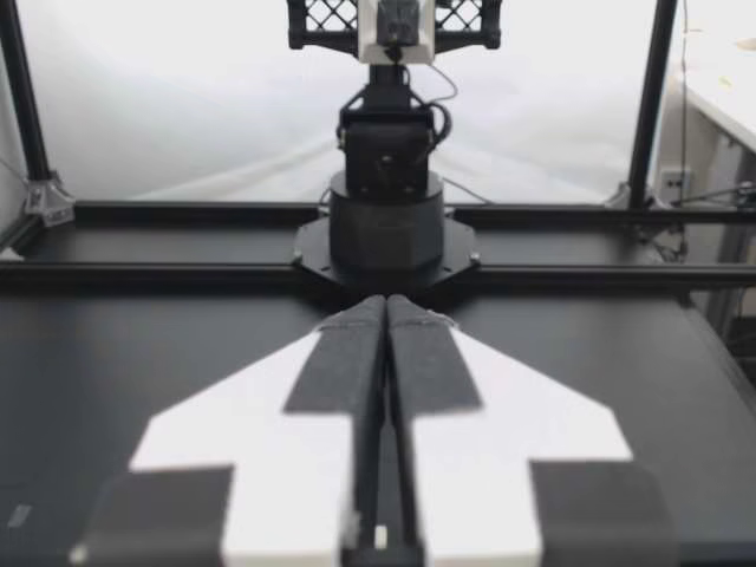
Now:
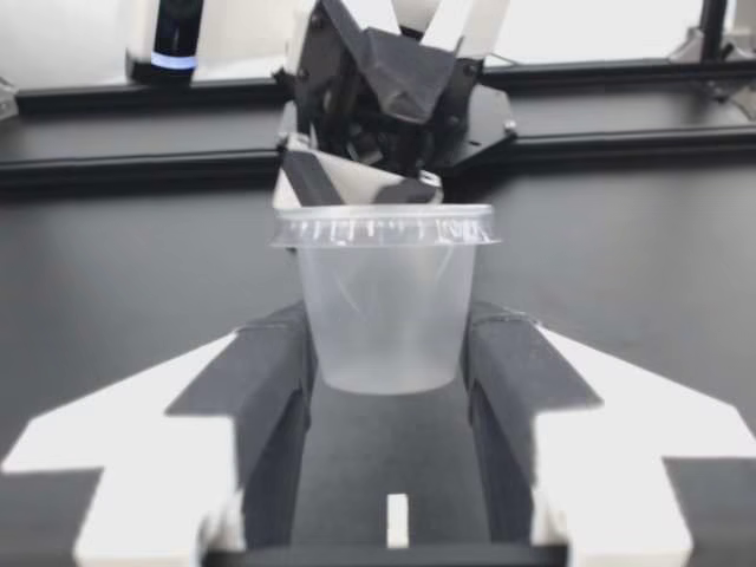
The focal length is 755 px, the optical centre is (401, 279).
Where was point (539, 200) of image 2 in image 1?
[495, 317]
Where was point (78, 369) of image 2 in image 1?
[143, 430]
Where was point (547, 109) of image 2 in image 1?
[506, 242]
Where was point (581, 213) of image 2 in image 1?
[527, 329]
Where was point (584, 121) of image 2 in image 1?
[534, 254]
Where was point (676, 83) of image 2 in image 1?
[610, 226]
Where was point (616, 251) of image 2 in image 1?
[550, 359]
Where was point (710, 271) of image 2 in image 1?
[618, 378]
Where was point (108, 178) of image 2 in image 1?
[154, 281]
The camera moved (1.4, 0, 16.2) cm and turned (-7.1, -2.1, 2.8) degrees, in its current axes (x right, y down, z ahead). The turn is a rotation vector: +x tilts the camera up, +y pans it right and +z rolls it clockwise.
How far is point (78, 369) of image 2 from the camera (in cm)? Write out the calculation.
Match in image 1: (143, 430)
Lens distortion: small
Corrected for the turn = (143, 430) rotated by (7.1, 2.1, -2.8) degrees = (183, 345)
Shift in x = 183 - 78 = 105 px
Pixels from centre = 183 - 401 = -218 px
Depth = (focal length × move right - pixels from centre × move ahead) / shift = (755 × 1.4 - (-218) × 16.2) / 105 = (1057 - (-3531.6)) / 105 = 4588.6 / 105 = 43.7 cm
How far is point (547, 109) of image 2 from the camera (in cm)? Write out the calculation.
Match in image 1: (506, 242)
Lens distortion: small
Corrected for the turn = (506, 242) rotated by (7.1, 2.1, -2.8) degrees = (532, 141)
Shift in y = 141 - 109 = 32 px
Pixels from centre = 141 - 279 = -138 px
Depth = (focal length × move down - pixels from centre × move ahead) / shift = (755 × 0 - (-138) × 16.2) / 32 = (0 - (-2235.6)) / 32 = 2235.6 / 32 = 69.9 cm
